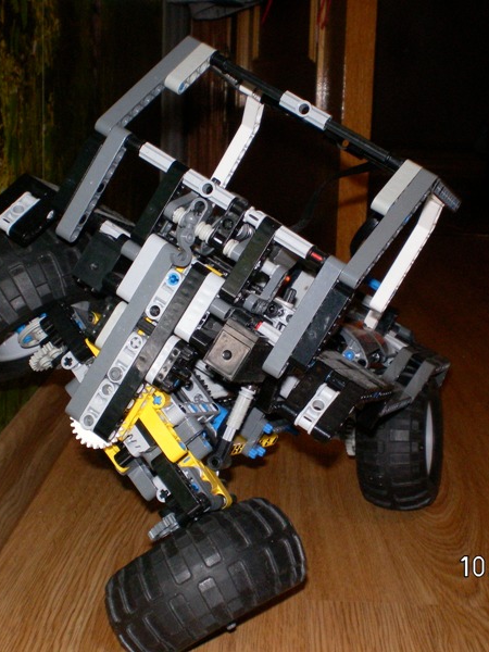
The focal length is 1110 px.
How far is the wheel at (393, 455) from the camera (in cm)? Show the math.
Edge pixels: (426, 388), (426, 507)
Real size ≈ 7.7 cm
Size in the image = 507 − 388 = 119 px
Distance = focal length × real size ÷ size in the image = 1110 × 7.7 ÷ 119 = 71.8 cm
